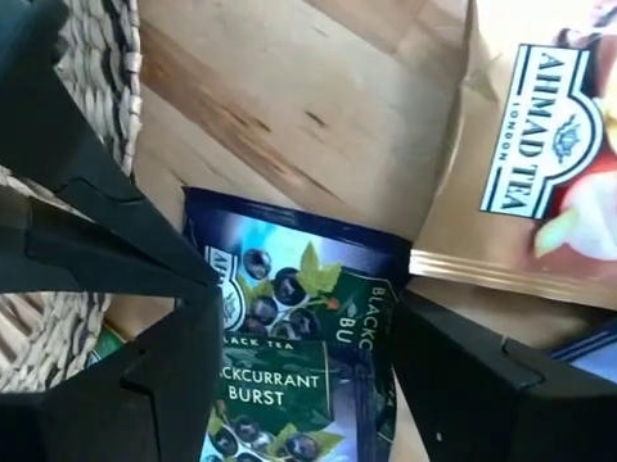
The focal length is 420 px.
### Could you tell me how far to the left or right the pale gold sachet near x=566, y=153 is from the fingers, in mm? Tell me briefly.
47 mm right.

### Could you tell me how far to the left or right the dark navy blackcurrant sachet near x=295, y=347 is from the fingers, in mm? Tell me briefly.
5 mm left.

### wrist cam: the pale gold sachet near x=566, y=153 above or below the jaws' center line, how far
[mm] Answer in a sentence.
The pale gold sachet near x=566, y=153 is 42 mm up.

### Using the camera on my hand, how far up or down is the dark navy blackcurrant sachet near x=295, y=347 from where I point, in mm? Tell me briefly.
Should be 11 mm down.

